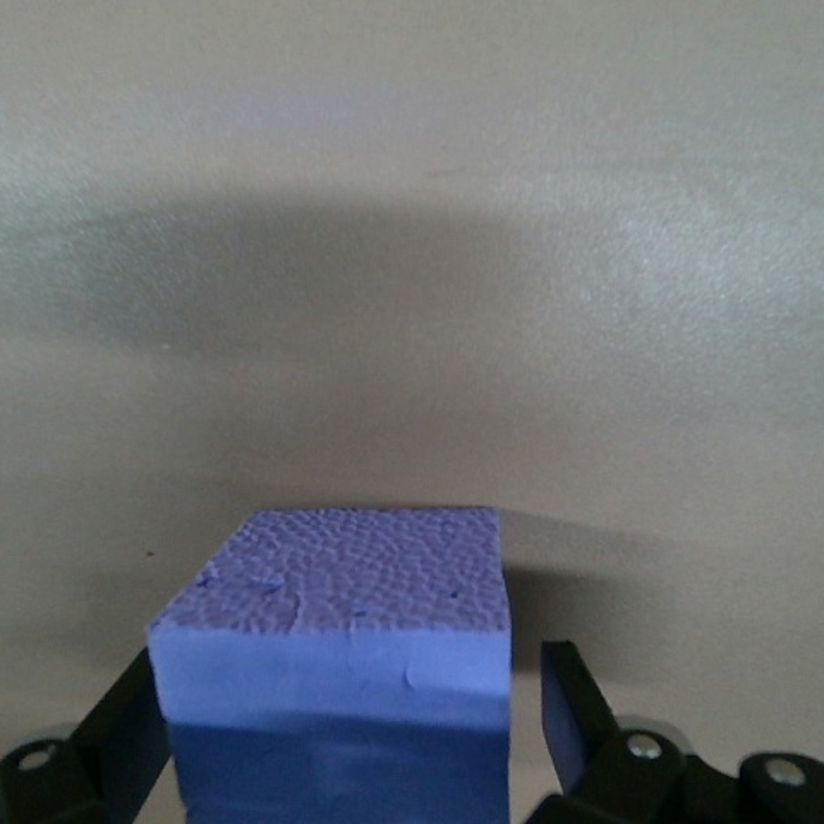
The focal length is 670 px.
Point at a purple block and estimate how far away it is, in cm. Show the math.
Location: (330, 660)
Opposite edges: (155, 666), (508, 666)
Size in pixels = 508 - 155 = 353 px
Actual size ~ 5.8 cm
Distance from the camera = focal length * actual size / size in pixels = 670 * 5.8 / 353 = 11.0 cm
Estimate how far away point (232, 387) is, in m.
0.16
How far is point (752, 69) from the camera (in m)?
0.13
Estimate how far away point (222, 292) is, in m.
0.15
